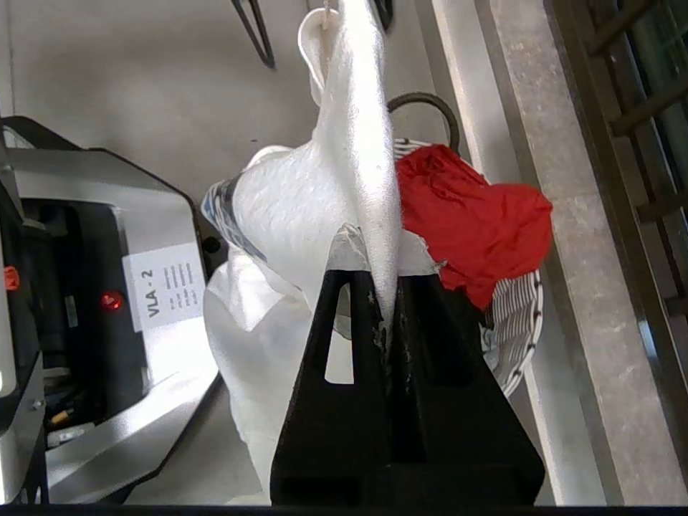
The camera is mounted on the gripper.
**For the surface at (661, 271) and the surface at (173, 175), whose distance to the camera is larger?**
the surface at (173, 175)

**Can you tell how far the surface at (37, 155) is from the camera?**
around 0.638 m

**Estimate how far from the lens the surface at (130, 99) is.**
around 0.899 m

**the surface at (153, 371) or the surface at (577, 38) nearer to camera**
the surface at (153, 371)

**How far away from the viewer does the surface at (514, 334) sit?**
around 0.606 m

